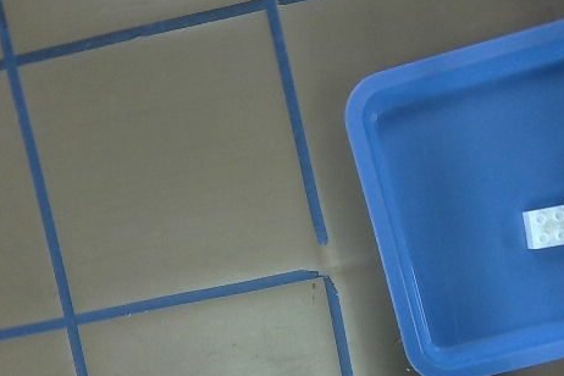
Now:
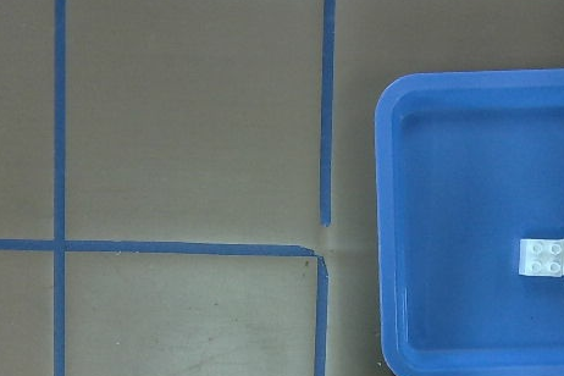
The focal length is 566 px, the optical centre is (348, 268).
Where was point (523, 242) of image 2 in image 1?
[525, 215]
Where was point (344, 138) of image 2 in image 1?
[322, 153]
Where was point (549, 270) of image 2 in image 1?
[558, 238]
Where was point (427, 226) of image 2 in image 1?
[424, 221]
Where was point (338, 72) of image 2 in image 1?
[301, 89]
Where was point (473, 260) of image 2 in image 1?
[478, 245]
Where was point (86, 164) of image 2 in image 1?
[78, 236]
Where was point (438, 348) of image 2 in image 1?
[463, 341]
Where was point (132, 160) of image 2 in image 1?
[121, 223]
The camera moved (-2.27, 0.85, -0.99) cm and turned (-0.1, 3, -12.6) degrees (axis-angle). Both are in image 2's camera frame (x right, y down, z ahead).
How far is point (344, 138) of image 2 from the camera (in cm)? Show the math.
Same point in image 1: (322, 153)
Lens distortion: small
Corrected for the turn = (322, 153) rotated by (0.1, -3, 12.6) degrees = (318, 146)
Parallax in x = 318 - 344 = -26 px
Pixels from centre = 318 - 348 = -30 px
Depth = (focal length · move right - pixels from centre · move ahead) / parallax = (566 · (-2.27) - (-30) · (-0.99)) / (-26) = (-1284.82 - 29.7) / (-26) = -1314.52 / (-26) = 50.6 cm
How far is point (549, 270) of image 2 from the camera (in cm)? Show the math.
Same point in image 1: (558, 238)
Lens distortion: small
Corrected for the turn = (558, 238) rotated by (0.1, -3, 12.6) degrees = (527, 280)
Parallax in x = 527 - 549 = -22 px
Pixels from centre = 527 - 348 = 179 px
Depth = (focal length · move right - pixels from centre · move ahead) / parallax = (566 · (-2.27) - 179 · (-0.99)) / (-22) = (-1284.82 - (-177.21)) / (-22) = -1107.61 / (-22) = 50.3 cm
